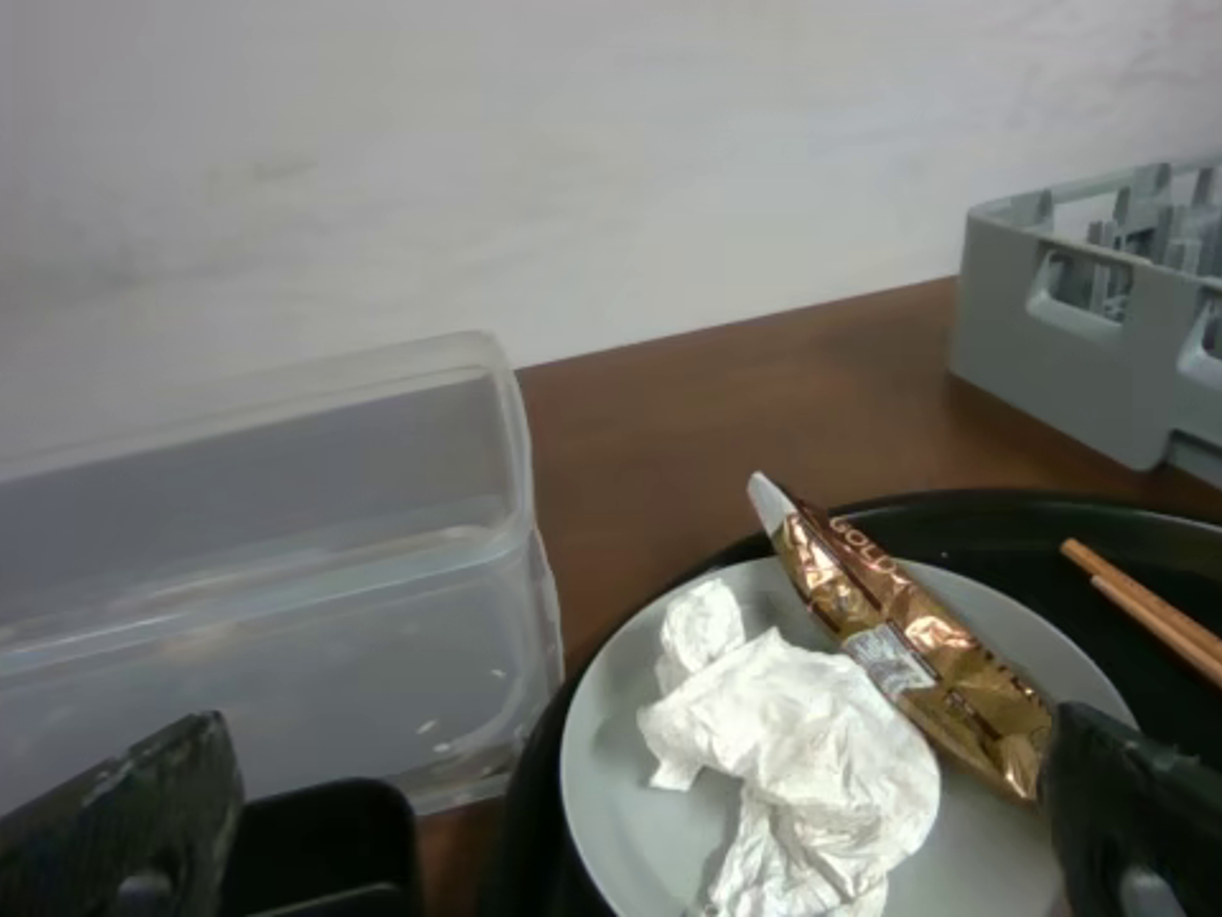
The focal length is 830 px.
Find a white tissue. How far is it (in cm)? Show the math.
Location: (772, 714)
Opposite edges: (649, 707), (903, 857)
Size in pixels = √((903 - 649)² + (857 - 707)²) = 295 px
Actual size ≈ 8.8 cm
Distance = focal length × actual size / size in pixels = 830 × 8.8 / 295 = 24.8 cm
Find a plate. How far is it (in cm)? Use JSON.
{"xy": [653, 836], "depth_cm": 26.9}
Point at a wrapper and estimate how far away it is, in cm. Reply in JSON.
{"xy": [930, 663], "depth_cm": 29.4}
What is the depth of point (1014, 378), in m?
0.485
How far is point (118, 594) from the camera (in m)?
0.420
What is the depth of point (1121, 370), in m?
0.414
